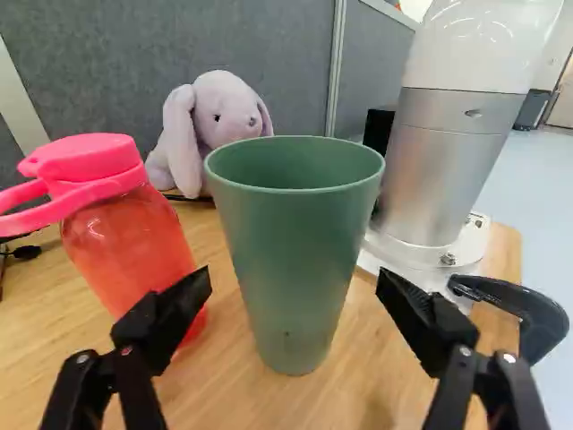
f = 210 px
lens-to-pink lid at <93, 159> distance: 10.3 centimeters
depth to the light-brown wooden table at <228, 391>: 16.0 centimeters
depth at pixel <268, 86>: 60.9 centimeters
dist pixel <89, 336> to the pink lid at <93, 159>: 18.4 centimeters
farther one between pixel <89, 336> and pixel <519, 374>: Pixel <89, 336>
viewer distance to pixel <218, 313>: 21.3 centimeters
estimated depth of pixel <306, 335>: 13.1 centimeters
